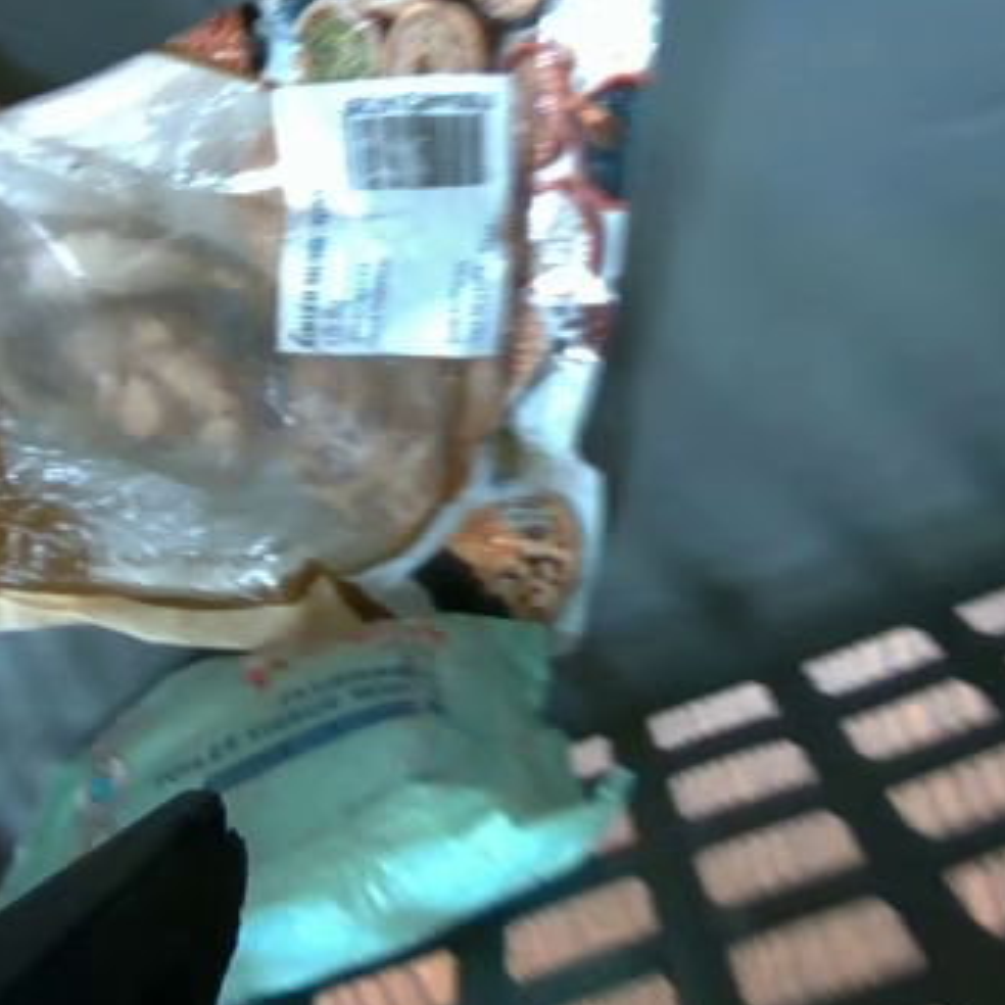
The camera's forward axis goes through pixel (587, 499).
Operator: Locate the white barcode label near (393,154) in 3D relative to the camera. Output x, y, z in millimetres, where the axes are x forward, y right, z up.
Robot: (161, -31, 56)
